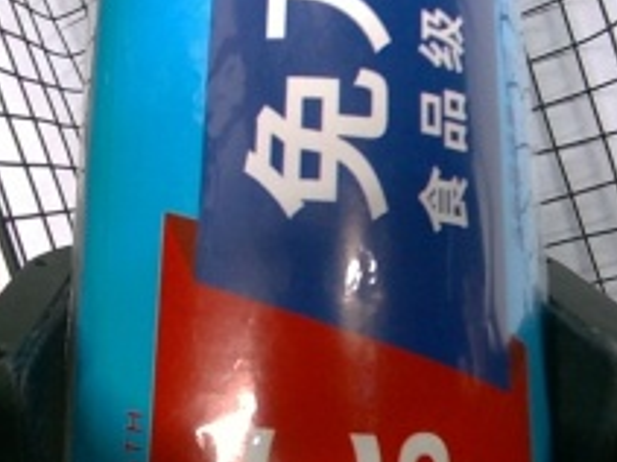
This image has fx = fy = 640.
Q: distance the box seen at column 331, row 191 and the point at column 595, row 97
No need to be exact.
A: 151 millimetres
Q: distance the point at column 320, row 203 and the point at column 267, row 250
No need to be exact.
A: 7 millimetres
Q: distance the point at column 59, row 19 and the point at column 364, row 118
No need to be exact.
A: 173 millimetres
